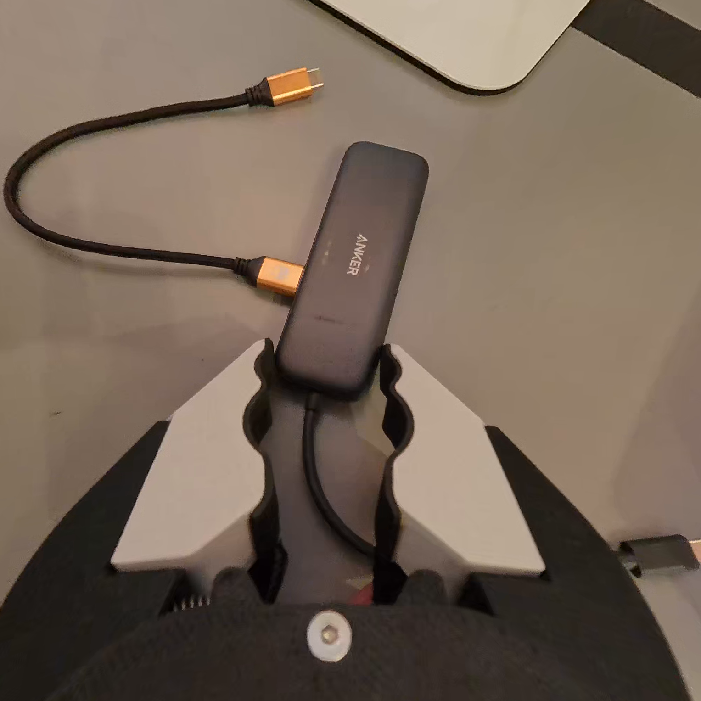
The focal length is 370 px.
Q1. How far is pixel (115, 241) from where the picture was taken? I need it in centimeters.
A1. Roughly 16.4 centimeters

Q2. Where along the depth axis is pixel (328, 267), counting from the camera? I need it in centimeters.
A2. Roughly 15.5 centimeters

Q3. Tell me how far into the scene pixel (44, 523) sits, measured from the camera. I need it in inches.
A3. Roughly 4.9 inches

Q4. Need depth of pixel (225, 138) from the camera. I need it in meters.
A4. Roughly 0.188 meters

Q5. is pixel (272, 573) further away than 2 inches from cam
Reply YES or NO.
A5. YES

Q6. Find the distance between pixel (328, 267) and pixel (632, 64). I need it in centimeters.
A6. Roughly 21.8 centimeters

